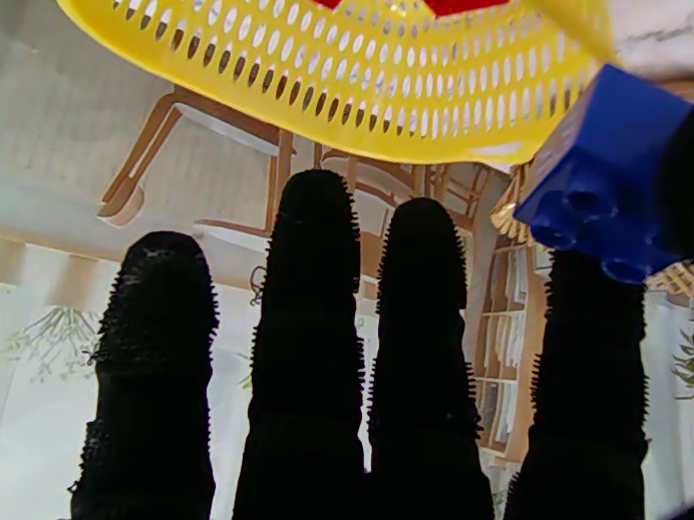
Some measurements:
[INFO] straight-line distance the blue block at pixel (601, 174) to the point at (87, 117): 58 centimeters.
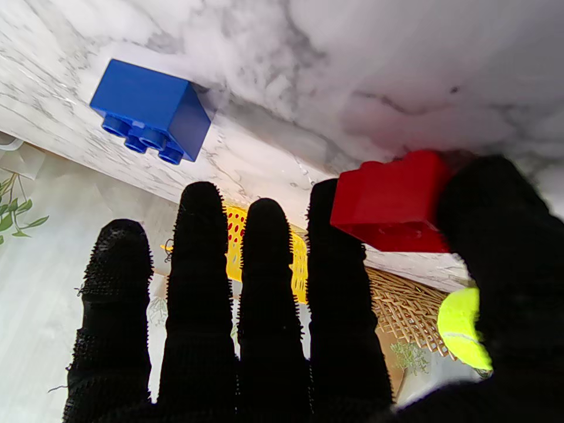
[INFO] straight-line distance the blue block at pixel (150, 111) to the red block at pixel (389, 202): 8 centimeters.
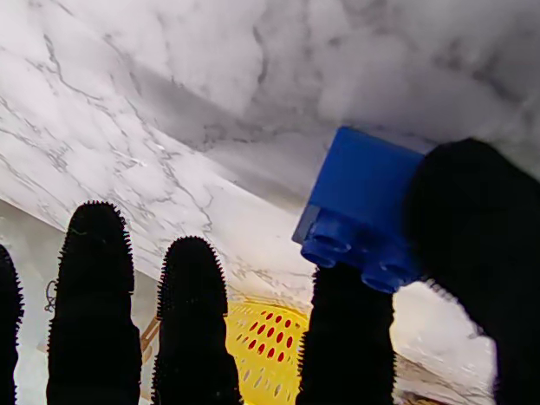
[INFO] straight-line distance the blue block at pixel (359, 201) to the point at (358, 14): 3 centimeters.
